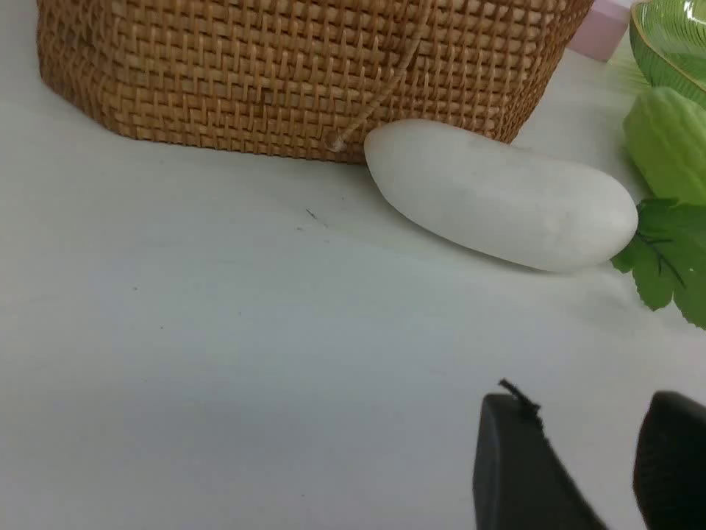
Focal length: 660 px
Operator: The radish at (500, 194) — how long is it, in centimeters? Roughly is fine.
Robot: About 13 centimeters.
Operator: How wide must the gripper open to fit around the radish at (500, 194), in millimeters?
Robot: It measures about 50 millimeters.
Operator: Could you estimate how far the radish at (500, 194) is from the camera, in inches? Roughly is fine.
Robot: That's 11 inches.
